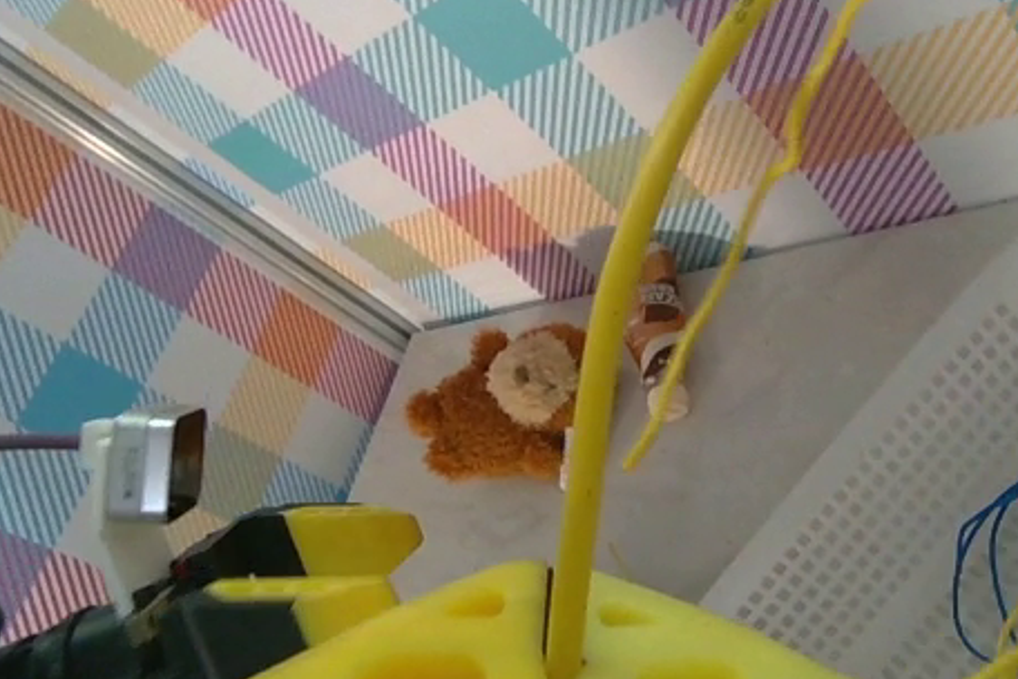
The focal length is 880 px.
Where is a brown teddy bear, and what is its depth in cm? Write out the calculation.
Location: (494, 418)
Endpoints: (495, 329), (495, 474)
Span in the image = 474 - 329 = 145 px
True span ≈ 13.1 cm
Depth = focal length × true span / span in the image = 880 × 13.1 / 145 = 79.5 cm
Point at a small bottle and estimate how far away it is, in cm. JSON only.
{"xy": [657, 313], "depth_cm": 74.2}
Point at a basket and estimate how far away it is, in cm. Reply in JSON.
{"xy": [847, 570], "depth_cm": 49.6}
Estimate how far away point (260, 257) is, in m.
1.008
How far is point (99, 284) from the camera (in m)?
0.884
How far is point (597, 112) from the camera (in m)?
0.680
